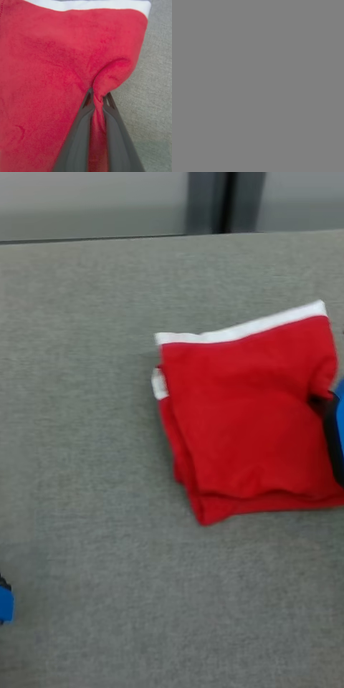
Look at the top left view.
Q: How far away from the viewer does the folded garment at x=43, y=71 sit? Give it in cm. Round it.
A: 15
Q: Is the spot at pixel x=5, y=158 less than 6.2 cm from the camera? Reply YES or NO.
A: NO.
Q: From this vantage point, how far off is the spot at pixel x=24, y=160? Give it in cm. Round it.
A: 13
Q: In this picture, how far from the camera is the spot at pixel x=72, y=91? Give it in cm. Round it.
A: 13
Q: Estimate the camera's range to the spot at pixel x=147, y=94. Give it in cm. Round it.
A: 13
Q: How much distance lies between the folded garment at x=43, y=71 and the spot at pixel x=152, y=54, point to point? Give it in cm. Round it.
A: 14
